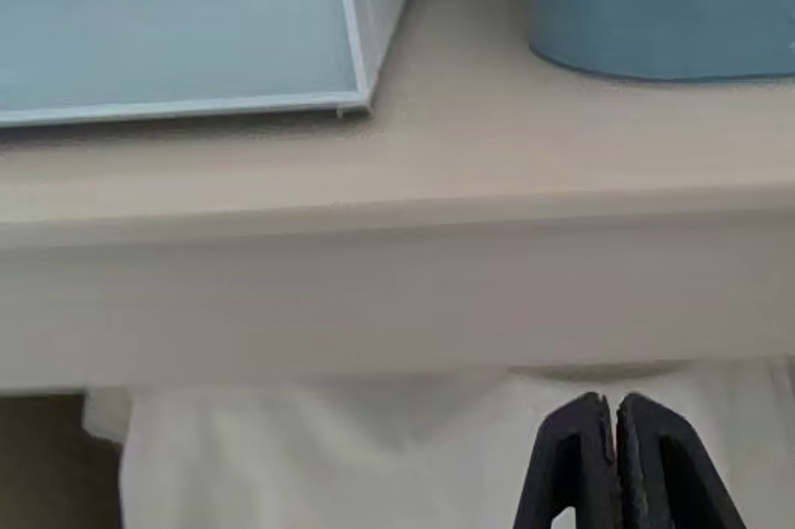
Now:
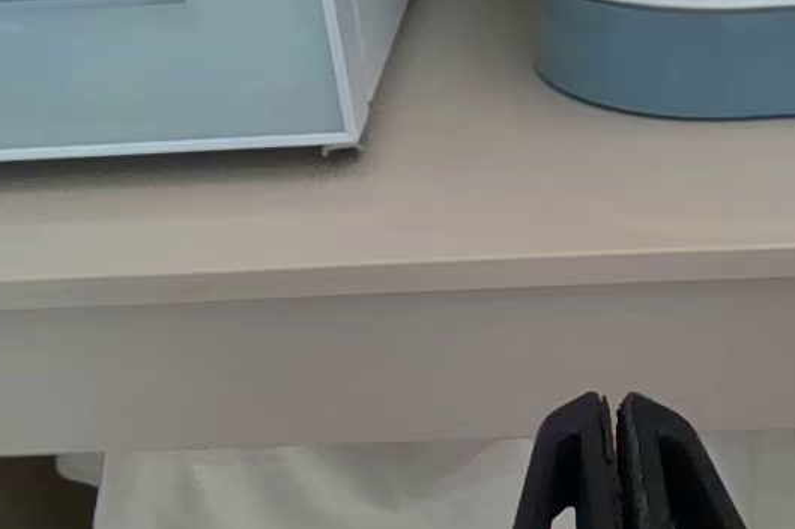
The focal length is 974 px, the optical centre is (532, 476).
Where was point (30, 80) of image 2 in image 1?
[76, 47]
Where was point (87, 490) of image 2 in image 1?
[111, 446]
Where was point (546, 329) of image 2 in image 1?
[536, 264]
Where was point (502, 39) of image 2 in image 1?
[496, 17]
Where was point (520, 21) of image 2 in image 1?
[513, 2]
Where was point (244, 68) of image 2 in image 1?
[266, 35]
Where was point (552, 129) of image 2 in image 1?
[541, 93]
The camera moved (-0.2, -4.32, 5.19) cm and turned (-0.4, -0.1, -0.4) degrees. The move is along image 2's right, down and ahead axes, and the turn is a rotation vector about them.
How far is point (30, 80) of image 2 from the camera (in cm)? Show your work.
In image 1: (76, 47)
Lens distortion: small
With the camera's turn undone = (76, 47) rotated by (0.4, 0.1, 0.4) degrees = (80, 36)
Disparity in x = 80 - 30 = 50 px
Pixels from centre = 80 - 532 = -452 px
Depth = (focal length * move right - pixels from centre * move ahead) / disparity = (974 * (-0.2) - (-452) * 5.19) / 50 = (-194.8 - (-2345.88)) / 50 = 2151.08 / 50 = 43.0 cm
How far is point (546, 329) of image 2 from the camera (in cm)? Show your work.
In image 1: (536, 264)
Lens distortion: small
With the camera's turn undone = (536, 264) rotated by (0.4, 0.1, 0.4) degrees = (539, 257)
Disparity in y = 257 - 329 = -72 px
Pixels from centre = 257 - 476 = -219 px
Depth = (focal length * move down - pixels from centre * move ahead) / disparity = (974 * (-4.32) - (-219) * 5.19) / (-72) = (-4207.68 - (-1136.61)) / (-72) = -3071.07 / (-72) = 42.7 cm
